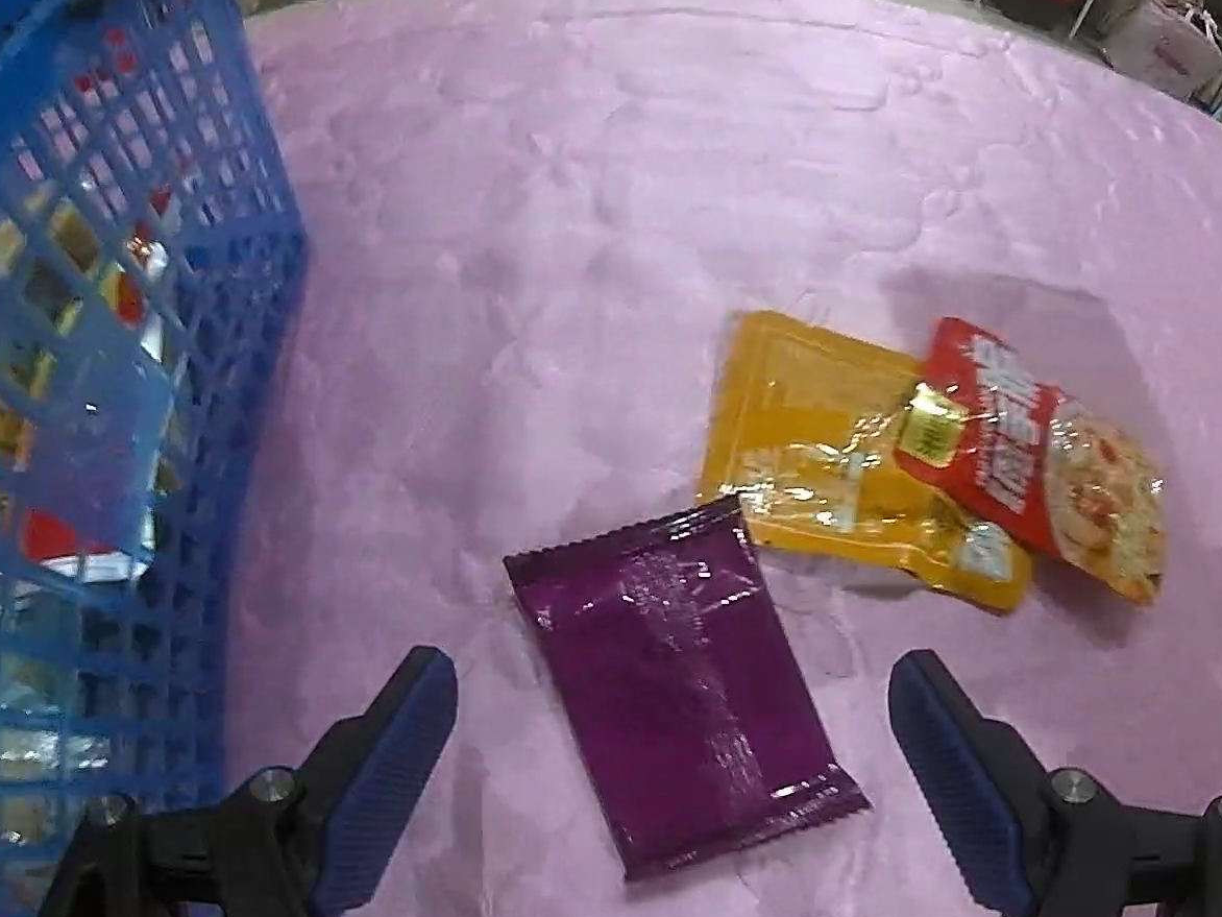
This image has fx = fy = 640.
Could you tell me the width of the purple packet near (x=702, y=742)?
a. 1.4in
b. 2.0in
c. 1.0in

b

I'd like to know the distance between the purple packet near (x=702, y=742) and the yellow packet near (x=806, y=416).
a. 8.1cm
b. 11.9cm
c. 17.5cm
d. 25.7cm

a

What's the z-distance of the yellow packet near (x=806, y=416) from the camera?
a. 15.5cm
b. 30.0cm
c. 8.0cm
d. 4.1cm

a

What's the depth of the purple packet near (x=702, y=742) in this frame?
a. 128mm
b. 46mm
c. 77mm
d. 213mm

a

